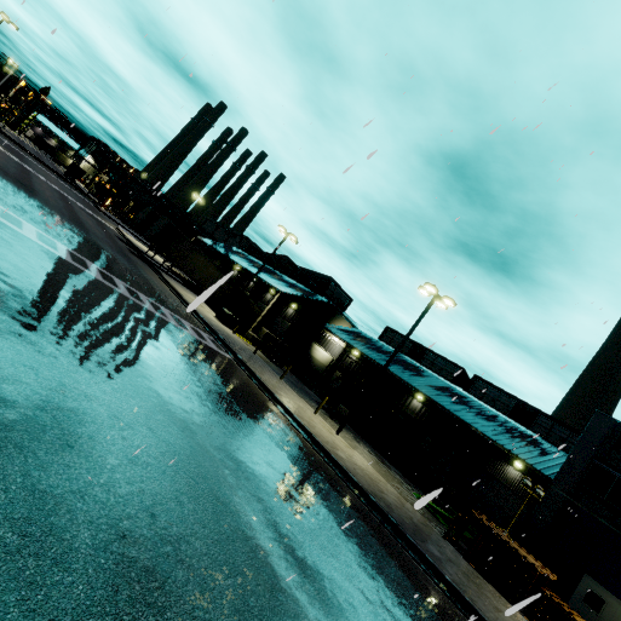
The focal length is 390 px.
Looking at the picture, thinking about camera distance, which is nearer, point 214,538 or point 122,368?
point 214,538

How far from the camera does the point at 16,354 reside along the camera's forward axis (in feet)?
22.5

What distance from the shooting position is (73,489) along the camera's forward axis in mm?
4995

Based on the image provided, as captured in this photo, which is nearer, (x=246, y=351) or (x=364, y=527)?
(x=364, y=527)

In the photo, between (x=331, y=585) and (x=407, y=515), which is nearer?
(x=331, y=585)

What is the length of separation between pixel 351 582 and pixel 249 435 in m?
5.03

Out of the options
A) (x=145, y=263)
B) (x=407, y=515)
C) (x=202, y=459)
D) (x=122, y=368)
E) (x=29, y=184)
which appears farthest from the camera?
(x=145, y=263)

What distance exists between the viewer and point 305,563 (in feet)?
24.2

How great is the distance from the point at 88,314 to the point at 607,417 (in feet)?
84.1

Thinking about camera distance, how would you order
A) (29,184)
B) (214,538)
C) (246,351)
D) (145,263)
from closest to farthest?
1. (214,538)
2. (246,351)
3. (29,184)
4. (145,263)

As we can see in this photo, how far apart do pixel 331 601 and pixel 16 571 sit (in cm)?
508

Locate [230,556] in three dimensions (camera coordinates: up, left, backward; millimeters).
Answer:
(-3657, 1183, -6004)

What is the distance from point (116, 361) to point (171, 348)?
4.98m

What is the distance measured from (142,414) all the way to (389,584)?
6.79m

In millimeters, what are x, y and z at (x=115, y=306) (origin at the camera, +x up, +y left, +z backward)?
(152, 7136, -14431)

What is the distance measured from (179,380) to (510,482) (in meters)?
27.5

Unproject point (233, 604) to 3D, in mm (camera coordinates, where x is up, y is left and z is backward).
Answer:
(-3734, 978, -5149)

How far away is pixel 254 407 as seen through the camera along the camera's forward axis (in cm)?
1553

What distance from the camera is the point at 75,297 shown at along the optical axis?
12.1 meters

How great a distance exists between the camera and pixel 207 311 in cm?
3333

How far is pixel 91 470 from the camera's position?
5.54 meters

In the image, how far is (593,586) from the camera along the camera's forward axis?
18836 millimetres

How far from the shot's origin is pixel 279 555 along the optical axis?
6.99 meters
